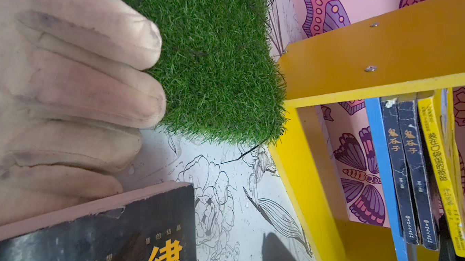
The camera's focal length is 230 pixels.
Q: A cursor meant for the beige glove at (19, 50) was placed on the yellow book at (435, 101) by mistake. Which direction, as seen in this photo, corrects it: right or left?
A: left
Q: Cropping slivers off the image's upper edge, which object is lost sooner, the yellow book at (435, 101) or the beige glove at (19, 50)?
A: the beige glove
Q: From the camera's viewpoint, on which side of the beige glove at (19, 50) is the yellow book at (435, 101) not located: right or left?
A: left
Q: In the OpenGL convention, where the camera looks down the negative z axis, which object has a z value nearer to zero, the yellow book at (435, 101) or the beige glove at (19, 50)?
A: the beige glove
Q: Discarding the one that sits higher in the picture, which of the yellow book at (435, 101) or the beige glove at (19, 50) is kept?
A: the yellow book
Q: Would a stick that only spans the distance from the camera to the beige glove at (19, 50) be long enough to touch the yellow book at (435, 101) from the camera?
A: no
